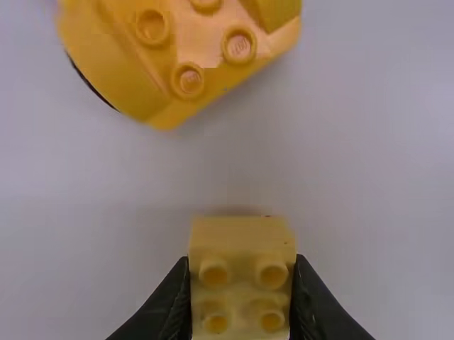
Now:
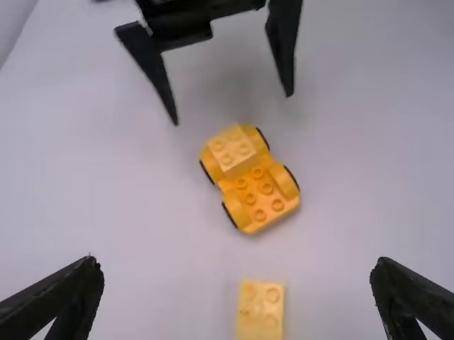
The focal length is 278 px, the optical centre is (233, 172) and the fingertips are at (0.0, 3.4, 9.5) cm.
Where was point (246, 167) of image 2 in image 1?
out of view
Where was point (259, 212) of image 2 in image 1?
[187, 74]
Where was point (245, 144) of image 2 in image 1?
out of view
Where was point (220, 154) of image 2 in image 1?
out of view
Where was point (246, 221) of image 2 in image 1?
[150, 103]
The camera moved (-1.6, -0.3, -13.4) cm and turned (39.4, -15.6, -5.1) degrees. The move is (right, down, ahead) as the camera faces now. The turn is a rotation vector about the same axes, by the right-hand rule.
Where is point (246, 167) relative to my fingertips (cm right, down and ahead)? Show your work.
In image 1: out of view, so can't triangulate
Estimated depth ≈ 23.0 cm
Right of the camera = (x - centre x) × depth / focal length = (246 - 233) × 23.0 / 278 = 1.1 cm
Down from the camera = (y - centre y) × depth / focal length = (167 - 172) × 23.0 / 278 = -0.4 cm
From the fingertips = (right, down, depth) - fingertips = (1.1, -0.4, 23.0) - (0.0, 3.4, 9.5) = (1.1, -3.8, 13.5) cm
Would closing now pinch that exact spot? no
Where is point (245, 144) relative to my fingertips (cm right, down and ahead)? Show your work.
In image 1: out of view, so can't triangulate
Estimated depth ≈ 22.8 cm
Right of the camera = (x - centre x) × depth / focal length = (245 - 233) × 22.8 / 278 = 1.0 cm
Down from the camera = (y - centre y) × depth / focal length = (144 - 172) × 22.8 / 278 = -2.3 cm
From the fingertips = (right, down, depth) - fingertips = (1.0, -2.3, 22.8) - (0.0, 3.4, 9.5) = (1.0, -5.7, 13.3) cm
Would closing now pinch that exact spot? no
